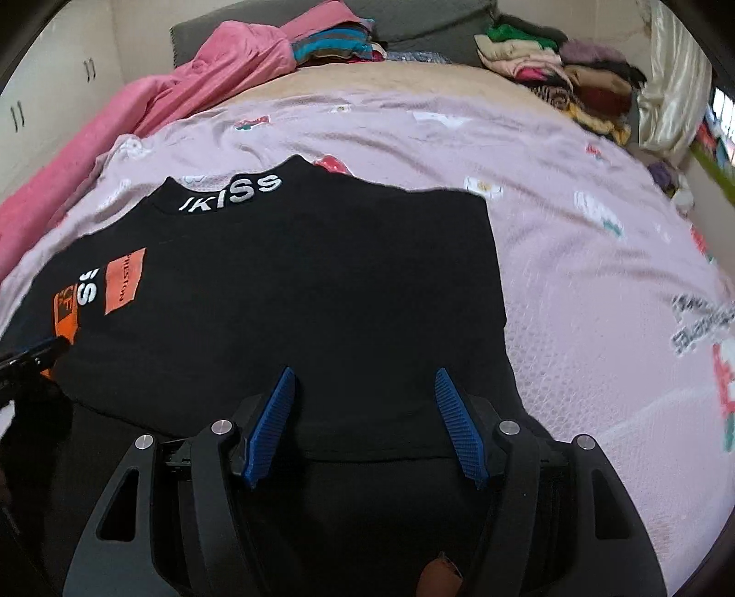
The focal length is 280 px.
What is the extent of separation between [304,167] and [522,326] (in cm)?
19.4

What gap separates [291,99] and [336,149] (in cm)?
27.7

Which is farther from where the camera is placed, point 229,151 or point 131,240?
point 229,151

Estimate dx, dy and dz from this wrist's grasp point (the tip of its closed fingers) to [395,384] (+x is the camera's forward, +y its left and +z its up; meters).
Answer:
(-0.018, -0.011, 0.002)

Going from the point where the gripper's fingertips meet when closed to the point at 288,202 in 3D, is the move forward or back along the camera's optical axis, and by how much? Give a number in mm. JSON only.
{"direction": "forward", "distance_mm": 54}

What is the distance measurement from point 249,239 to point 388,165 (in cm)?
14.5

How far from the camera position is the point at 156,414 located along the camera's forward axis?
0.322 feet

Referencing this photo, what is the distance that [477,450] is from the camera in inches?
2.56

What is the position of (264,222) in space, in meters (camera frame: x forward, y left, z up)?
(0.171, 0.066, 0.051)

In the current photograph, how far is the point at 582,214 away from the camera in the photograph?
19.9 cm

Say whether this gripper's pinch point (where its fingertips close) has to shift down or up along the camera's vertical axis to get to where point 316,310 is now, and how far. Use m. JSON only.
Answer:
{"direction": "up", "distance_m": 0.032}

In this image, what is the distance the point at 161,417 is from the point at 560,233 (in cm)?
28.4

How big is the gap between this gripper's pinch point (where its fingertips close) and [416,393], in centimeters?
2.8

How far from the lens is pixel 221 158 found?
0.274 m

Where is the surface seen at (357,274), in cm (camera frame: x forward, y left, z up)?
(14.4, 0.4, 1.4)

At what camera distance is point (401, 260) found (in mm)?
148

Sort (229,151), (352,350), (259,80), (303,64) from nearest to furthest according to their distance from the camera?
(352,350) < (229,151) < (259,80) < (303,64)

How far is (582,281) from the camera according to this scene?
0.151 meters

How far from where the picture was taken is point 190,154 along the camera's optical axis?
28.8cm

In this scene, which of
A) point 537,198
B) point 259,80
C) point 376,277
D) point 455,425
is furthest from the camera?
point 259,80

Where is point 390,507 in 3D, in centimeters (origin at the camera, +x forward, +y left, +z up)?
(8.3, -0.9, -7.5)

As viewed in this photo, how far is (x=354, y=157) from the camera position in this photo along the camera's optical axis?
24.5cm

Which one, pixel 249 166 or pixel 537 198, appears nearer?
pixel 537 198

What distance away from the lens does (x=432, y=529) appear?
0.076 meters

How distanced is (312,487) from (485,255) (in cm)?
14.6

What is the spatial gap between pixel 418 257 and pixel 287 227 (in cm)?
8.3

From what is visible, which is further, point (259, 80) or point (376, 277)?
point (259, 80)
